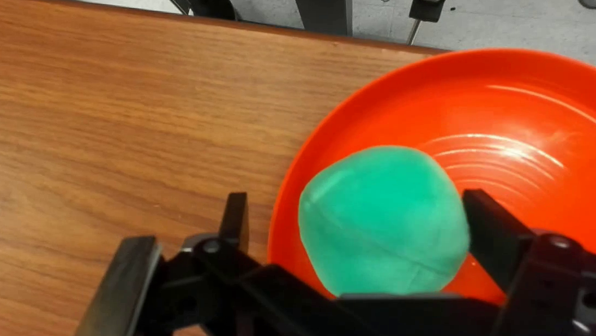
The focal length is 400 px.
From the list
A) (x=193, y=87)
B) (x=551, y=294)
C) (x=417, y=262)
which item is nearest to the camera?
(x=551, y=294)

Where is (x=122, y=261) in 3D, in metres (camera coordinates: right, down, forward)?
(-0.046, 0.025, 0.104)

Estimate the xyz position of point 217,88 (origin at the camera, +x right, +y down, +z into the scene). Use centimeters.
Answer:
(-4.2, -4.2, 20.9)

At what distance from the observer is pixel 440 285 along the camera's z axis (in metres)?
0.149

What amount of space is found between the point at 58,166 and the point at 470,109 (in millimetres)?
219

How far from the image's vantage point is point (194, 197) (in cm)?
20.8

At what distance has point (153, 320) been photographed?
102mm

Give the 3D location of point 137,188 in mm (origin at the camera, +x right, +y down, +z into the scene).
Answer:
(-87, 11, 213)

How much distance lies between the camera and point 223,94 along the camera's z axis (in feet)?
0.684

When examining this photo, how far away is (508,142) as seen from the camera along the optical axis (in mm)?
188

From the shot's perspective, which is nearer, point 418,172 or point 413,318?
point 413,318

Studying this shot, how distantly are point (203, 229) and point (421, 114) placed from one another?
0.123 meters

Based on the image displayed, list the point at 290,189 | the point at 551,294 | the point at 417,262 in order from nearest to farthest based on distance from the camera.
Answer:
the point at 551,294
the point at 417,262
the point at 290,189

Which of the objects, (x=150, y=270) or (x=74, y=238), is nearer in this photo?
(x=150, y=270)

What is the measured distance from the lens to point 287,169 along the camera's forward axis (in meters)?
0.202

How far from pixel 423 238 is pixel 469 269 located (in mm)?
62

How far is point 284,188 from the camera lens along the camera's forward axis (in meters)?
0.186

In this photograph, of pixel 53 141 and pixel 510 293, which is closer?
pixel 510 293

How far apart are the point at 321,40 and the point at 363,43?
0.069 ft

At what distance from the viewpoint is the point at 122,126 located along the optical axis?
0.216m

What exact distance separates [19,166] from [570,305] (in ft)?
0.846

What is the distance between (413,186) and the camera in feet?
0.486

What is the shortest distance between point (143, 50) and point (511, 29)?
88.3 centimetres
